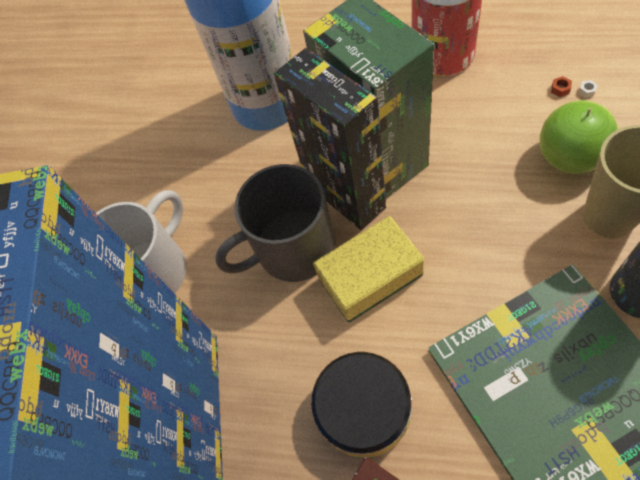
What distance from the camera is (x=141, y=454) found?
35.1 cm

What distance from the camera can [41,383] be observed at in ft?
0.86

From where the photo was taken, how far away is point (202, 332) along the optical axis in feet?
1.70

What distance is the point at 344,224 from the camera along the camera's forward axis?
60.1 cm

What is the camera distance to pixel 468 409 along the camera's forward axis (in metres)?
0.49

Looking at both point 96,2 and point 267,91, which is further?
point 96,2

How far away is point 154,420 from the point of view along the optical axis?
0.38 meters

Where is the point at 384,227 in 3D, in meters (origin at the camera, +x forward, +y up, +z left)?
(0.549, 0.012, -0.062)

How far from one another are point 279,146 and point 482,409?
1.167 ft

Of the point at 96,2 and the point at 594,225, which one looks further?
the point at 96,2

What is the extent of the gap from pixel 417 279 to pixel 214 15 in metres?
0.31

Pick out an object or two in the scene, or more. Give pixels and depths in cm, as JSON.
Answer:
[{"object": "nut", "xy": [561, 82], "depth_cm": 63.9}, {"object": "box", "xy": [385, 75], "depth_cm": 45.7}]

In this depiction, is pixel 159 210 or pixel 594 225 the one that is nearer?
pixel 594 225

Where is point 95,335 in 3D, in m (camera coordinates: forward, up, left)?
(0.320, -0.053, 0.125)

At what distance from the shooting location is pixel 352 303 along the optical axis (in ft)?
1.71

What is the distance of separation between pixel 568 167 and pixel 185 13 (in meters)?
0.54

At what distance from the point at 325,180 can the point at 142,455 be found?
1.018ft

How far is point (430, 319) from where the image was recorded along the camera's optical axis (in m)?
0.54
